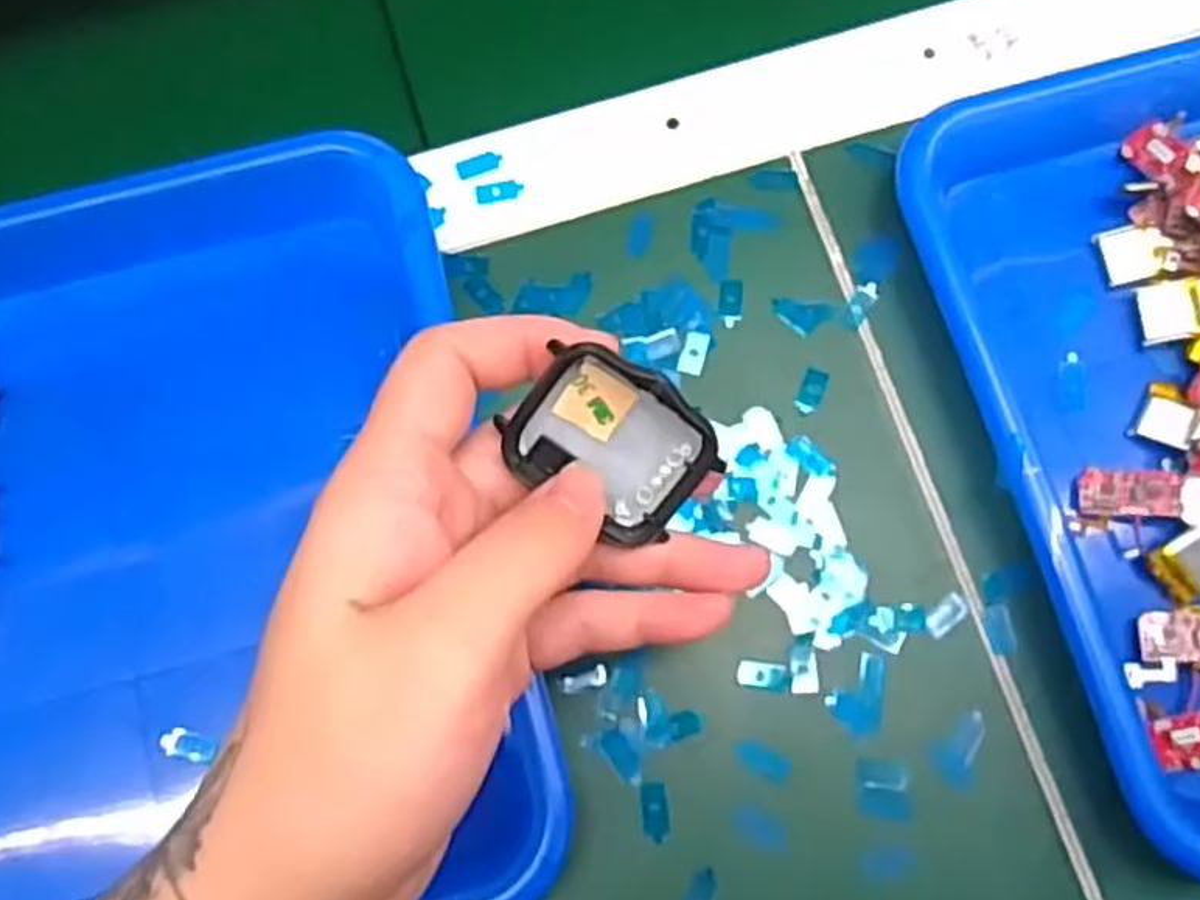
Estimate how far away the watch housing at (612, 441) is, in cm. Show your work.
Endpoints: (555, 345), (722, 476)
Actual size: about 5.0 cm
Apparent size = sqrt((722 - 555)^2 + (476 - 345)^2) = 212 px
Focal length: about 1010 px
Distance = focal length * actual size / apparent size = 1010 * 5.0 / 212 = 23.8 cm
